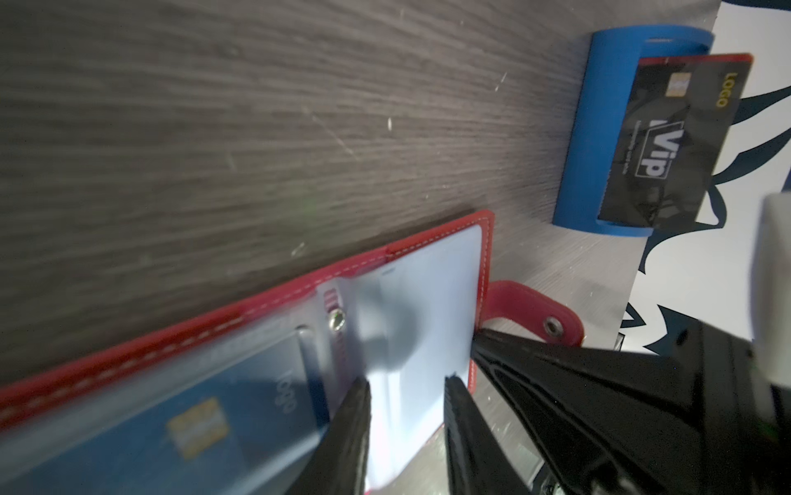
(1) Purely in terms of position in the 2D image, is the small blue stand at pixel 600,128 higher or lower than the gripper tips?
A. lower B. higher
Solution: B
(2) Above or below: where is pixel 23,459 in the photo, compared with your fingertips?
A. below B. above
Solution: A
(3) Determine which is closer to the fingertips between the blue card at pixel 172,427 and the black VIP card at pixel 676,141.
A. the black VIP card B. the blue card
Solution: B
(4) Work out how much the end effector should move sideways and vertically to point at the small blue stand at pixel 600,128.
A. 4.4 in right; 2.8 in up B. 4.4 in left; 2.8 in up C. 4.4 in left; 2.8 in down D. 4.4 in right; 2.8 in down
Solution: A
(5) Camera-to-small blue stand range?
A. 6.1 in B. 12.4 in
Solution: A
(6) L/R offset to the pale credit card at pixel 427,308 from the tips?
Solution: 0.4 in right.
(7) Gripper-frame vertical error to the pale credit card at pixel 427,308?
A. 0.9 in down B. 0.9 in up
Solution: B
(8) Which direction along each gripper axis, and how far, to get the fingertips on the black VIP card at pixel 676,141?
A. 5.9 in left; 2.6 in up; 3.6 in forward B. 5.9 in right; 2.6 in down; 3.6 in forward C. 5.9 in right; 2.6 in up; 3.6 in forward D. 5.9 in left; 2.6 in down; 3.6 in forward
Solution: C
